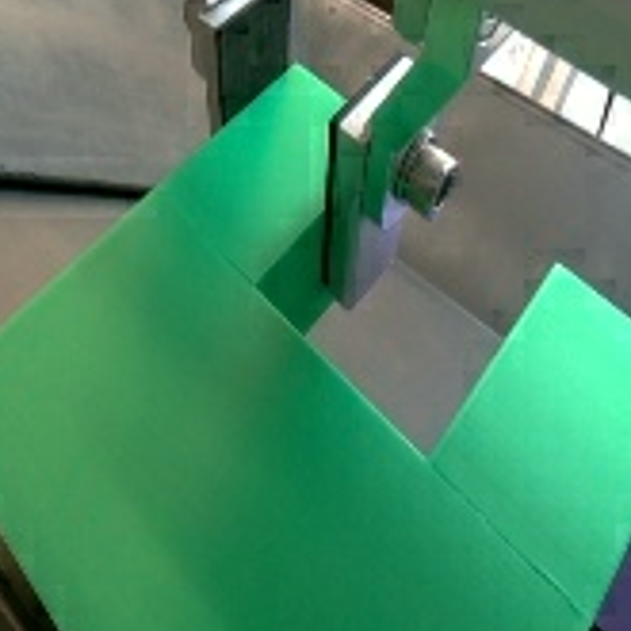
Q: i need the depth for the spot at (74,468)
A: From the lens, the spot at (74,468) is about 9.5 cm away.
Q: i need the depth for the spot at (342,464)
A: From the lens, the spot at (342,464) is about 9.8 cm away.
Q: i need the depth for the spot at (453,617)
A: From the lens, the spot at (453,617) is about 8.8 cm away.
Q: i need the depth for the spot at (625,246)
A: From the lens, the spot at (625,246) is about 50.1 cm away.
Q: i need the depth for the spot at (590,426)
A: From the lens, the spot at (590,426) is about 10.3 cm away.
